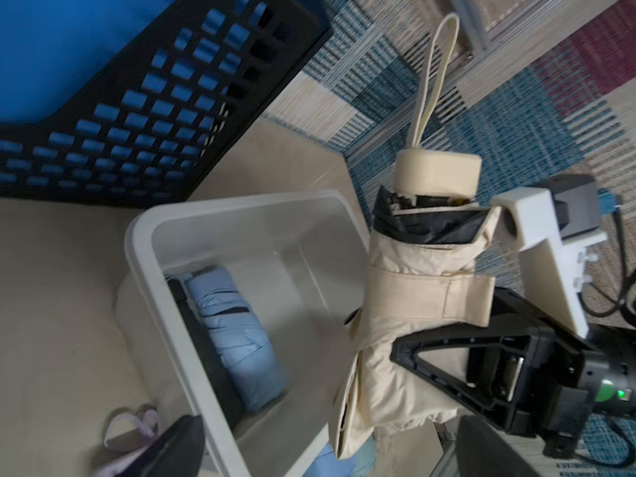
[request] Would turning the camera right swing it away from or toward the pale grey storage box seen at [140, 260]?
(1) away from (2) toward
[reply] 1
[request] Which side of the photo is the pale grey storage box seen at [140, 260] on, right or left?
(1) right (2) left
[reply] 2
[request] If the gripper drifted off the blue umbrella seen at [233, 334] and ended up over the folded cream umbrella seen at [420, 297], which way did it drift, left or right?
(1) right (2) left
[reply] 1
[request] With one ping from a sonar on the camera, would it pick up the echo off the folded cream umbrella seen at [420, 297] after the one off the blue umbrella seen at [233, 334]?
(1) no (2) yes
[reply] 1
